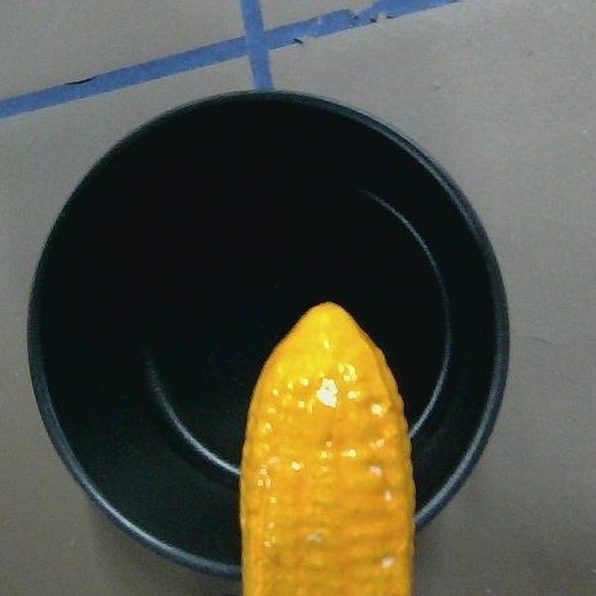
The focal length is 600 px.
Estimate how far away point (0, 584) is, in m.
0.327
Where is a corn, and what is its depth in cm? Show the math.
Location: (331, 478)
Edge pixels: (241, 461), (411, 461)
Size in pixels = 411 − 241 = 170 px
Real size ≈ 4.0 cm
Distance from the camera = focal length × real size ÷ size in pixels = 600 × 4.0 ÷ 170 = 14.1 cm
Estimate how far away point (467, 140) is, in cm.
27.9
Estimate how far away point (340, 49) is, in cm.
29.0
